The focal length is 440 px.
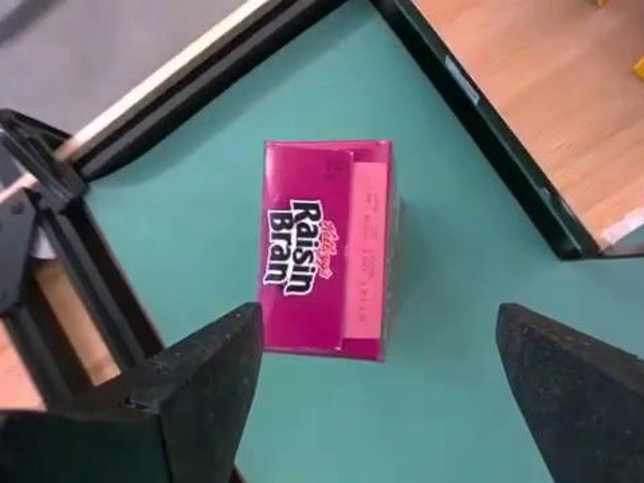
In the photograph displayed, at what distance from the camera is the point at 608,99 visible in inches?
7.59

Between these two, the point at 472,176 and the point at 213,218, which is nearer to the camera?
the point at 472,176

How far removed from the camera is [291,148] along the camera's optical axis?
0.142m

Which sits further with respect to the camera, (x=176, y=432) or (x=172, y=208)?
(x=172, y=208)

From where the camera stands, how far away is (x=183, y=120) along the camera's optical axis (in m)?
0.289

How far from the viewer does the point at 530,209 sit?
0.770 feet

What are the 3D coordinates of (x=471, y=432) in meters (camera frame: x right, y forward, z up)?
(0.081, 0.231, -0.104)

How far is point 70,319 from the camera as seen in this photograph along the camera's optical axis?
297 millimetres

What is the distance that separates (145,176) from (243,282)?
0.097 m

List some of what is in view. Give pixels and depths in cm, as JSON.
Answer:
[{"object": "pink Raisin Bran box", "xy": [326, 251], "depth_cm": 13.6}]

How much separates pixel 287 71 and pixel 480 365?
0.694 ft

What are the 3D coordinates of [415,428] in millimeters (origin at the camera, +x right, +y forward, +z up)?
(52, 237, -104)

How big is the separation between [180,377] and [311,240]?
2.95 inches

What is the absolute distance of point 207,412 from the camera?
7.4 cm

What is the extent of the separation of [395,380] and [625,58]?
196mm

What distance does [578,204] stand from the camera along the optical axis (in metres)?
0.193

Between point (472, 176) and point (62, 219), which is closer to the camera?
point (472, 176)

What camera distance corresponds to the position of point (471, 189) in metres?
0.247
